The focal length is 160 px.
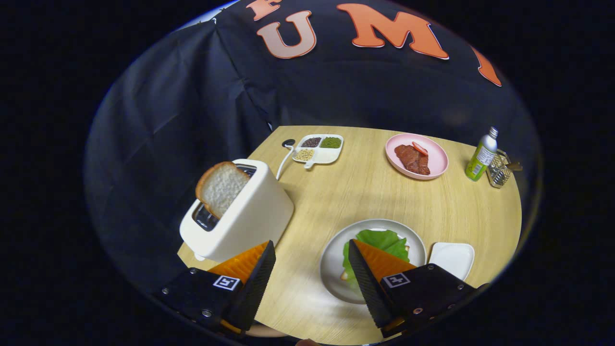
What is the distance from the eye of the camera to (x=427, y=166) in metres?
0.361

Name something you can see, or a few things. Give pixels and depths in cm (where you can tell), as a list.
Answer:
- pink plate (435, 158): 38.5 cm
- pale round plate (331, 262): 25.9 cm
- green-labelled bottle (481, 156)
- small white tray (454, 259)
- divided white dish (319, 149): 51.9 cm
- white toaster (242, 216): 21.6 cm

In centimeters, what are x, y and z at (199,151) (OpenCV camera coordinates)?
(-64.5, -18.5, 72.0)

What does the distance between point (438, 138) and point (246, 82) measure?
104.5cm

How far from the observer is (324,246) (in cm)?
30.4

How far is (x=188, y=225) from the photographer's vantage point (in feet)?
0.648

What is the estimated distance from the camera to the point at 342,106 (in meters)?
0.652

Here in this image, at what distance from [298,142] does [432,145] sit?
1.653 feet

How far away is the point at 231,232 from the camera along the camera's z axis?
7.78 inches

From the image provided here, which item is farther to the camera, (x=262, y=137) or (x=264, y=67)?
(x=262, y=137)

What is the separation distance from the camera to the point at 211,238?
176 mm

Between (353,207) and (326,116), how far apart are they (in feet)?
1.959

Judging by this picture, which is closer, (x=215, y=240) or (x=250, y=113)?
(x=215, y=240)

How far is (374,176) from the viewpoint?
40.6 centimetres

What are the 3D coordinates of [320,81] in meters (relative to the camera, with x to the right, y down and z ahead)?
(0.039, -0.509, 0.589)

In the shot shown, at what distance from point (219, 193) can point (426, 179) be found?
0.463m

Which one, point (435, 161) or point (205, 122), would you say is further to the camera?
point (205, 122)

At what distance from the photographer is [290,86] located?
68.7cm
